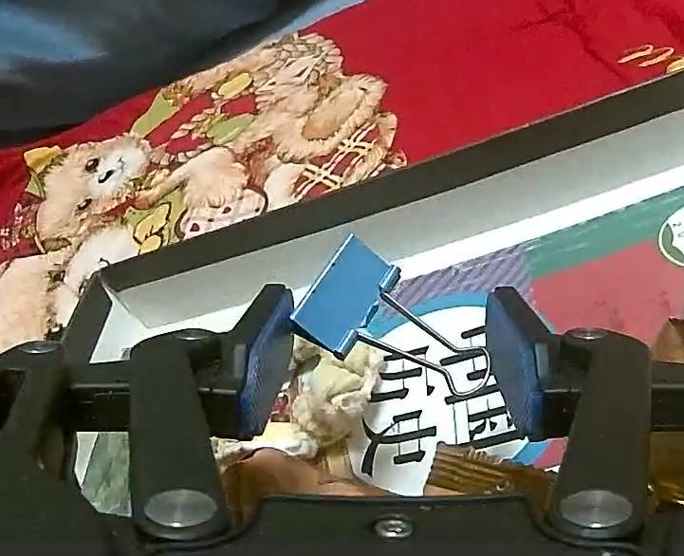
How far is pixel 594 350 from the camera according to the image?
0.092 metres

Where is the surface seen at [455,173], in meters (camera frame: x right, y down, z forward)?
(0.042, -0.039, 0.260)

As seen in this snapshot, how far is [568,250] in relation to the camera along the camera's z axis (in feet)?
0.782

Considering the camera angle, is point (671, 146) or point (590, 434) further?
point (671, 146)

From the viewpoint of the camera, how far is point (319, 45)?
0.503m

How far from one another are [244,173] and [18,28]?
11.98 inches

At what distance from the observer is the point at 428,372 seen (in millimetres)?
231

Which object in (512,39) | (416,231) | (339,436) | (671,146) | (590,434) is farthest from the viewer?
(512,39)

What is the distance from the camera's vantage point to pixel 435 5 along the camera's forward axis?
1.542ft

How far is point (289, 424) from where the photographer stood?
0.747ft

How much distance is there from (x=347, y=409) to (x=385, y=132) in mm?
202

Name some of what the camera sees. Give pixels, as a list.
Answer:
- blue binder clip (347,297)

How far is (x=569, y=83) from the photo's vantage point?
1.094 feet

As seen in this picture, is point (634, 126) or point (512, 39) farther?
point (512, 39)

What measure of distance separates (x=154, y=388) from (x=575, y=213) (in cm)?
19.8

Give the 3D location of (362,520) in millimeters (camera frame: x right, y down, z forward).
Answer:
(2, 23, 63)

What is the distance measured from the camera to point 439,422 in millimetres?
216

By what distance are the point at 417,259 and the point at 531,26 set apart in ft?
0.662
